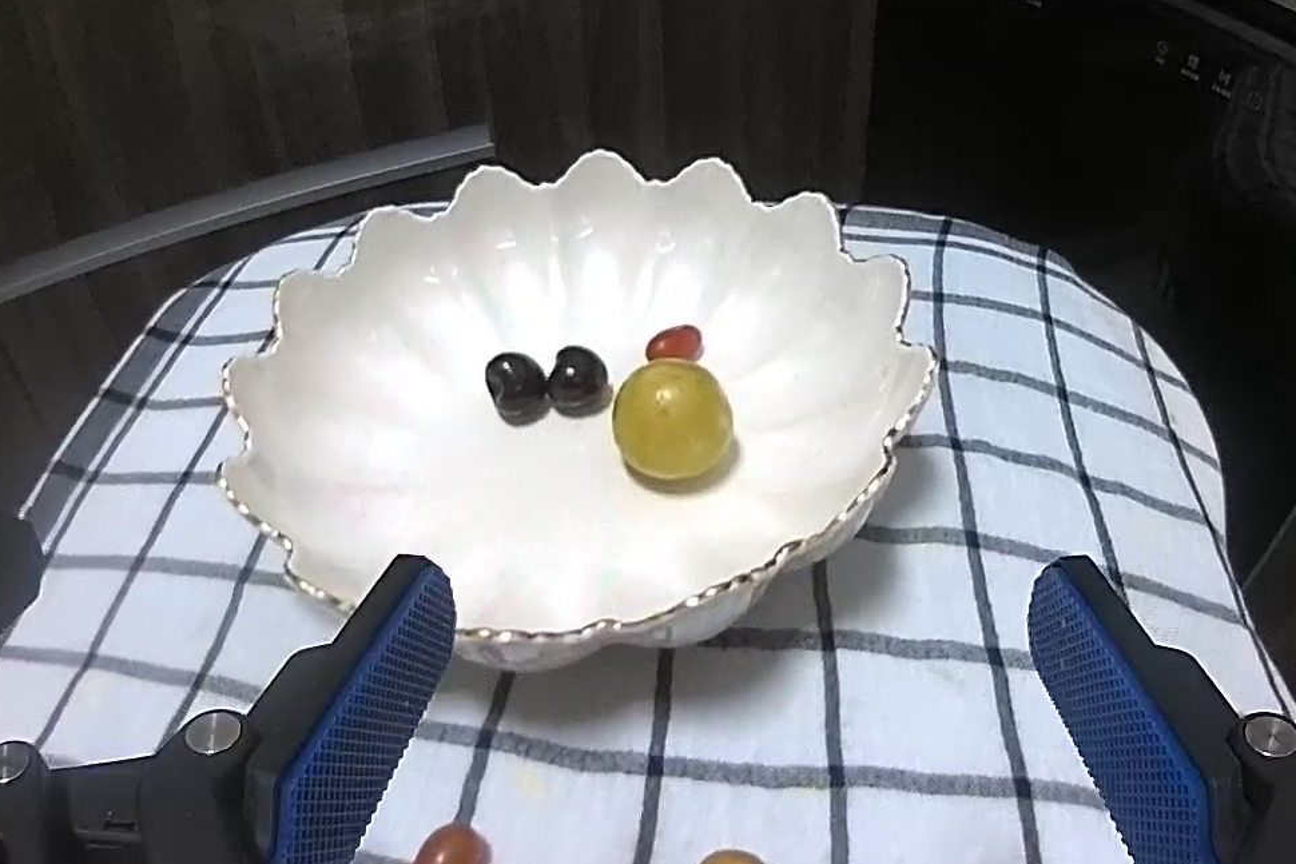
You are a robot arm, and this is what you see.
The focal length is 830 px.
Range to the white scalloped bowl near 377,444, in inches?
~13.5 inches
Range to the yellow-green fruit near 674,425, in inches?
~12.4 inches
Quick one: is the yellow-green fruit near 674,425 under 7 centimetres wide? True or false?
true
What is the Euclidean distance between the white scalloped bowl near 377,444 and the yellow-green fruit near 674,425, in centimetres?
~14.1 centimetres
